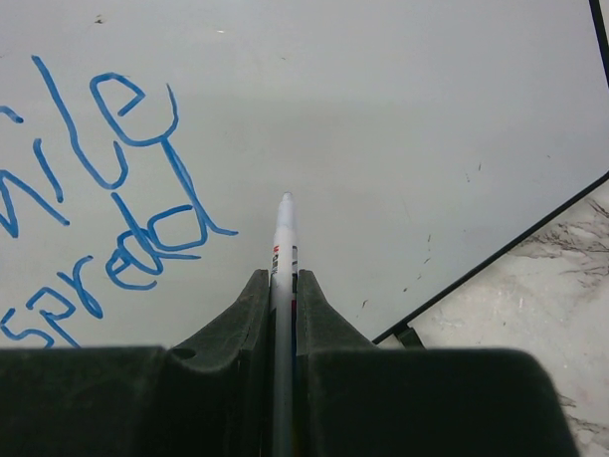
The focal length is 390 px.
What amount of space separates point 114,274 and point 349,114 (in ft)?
0.55

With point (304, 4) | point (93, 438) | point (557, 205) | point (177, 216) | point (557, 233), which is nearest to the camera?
point (93, 438)

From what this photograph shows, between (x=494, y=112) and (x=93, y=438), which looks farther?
(x=494, y=112)

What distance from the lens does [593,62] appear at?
0.815ft

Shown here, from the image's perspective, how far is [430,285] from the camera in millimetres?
287

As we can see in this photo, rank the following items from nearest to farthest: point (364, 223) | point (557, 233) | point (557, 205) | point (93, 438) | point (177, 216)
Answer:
1. point (93, 438)
2. point (177, 216)
3. point (364, 223)
4. point (557, 205)
5. point (557, 233)

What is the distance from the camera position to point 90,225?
217mm

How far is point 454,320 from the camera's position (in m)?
0.31

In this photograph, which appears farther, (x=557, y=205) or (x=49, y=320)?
(x=557, y=205)

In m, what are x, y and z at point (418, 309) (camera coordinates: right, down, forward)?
(0.085, 0.060, 0.292)

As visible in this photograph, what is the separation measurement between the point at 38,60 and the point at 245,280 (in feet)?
0.52

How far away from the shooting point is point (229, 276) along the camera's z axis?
0.25 meters

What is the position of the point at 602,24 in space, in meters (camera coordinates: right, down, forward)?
(0.184, -0.126, 0.240)

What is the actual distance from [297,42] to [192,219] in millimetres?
113

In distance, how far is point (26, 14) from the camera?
0.17 metres

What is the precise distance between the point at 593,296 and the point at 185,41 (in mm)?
329

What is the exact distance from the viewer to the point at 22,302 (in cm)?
22.4

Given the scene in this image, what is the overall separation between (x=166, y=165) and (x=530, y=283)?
27.9 centimetres

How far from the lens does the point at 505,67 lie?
0.772ft

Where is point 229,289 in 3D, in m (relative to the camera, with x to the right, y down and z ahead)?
(-0.048, 0.039, 0.250)

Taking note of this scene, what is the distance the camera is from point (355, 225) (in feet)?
0.83

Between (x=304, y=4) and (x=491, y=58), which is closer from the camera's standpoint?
(x=304, y=4)

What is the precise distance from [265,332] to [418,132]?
188 mm
